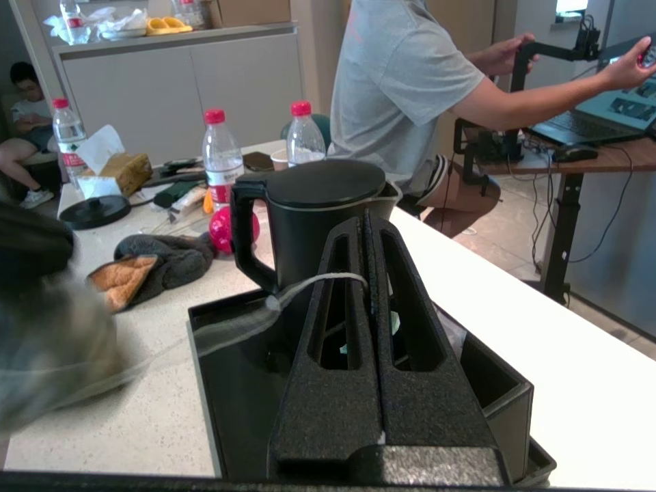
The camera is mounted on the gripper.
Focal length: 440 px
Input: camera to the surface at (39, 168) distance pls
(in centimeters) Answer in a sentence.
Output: The distance from the camera to the surface at (39, 168) is 380.3 cm.
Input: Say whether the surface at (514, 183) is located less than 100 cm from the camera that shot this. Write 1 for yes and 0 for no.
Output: 0
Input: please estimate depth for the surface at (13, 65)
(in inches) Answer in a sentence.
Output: The surface at (13, 65) is at a depth of 149.2 in.
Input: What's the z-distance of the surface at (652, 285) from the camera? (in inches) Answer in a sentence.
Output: The depth of the surface at (652, 285) is 58.3 in.
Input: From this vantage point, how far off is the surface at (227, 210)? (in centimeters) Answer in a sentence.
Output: Measured from the camera, the surface at (227, 210) is 73.5 cm away.
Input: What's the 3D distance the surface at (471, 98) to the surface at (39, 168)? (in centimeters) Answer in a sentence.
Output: Measured point to point, the surface at (471, 98) and the surface at (39, 168) are 399.5 cm apart.
